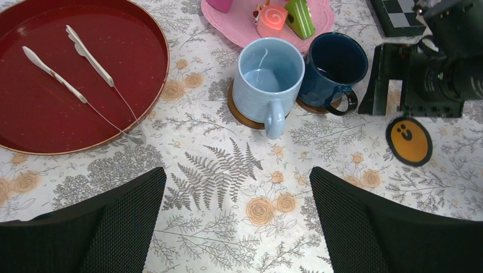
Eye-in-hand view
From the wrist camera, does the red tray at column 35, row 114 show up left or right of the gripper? I'd say left.
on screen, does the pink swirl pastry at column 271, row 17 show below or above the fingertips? In the photo, the pink swirl pastry at column 271, row 17 is above the fingertips.
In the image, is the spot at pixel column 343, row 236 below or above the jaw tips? The spot at pixel column 343, row 236 appears below the jaw tips in the image.
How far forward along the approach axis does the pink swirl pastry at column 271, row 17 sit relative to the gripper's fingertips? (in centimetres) Close to 36.1 centimetres.
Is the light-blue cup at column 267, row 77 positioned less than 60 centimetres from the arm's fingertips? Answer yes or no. Yes
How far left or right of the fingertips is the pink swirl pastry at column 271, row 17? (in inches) I'd say 2.1 inches to the right.
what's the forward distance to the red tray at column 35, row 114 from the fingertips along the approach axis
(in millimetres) 182 millimetres in the pointing direction.
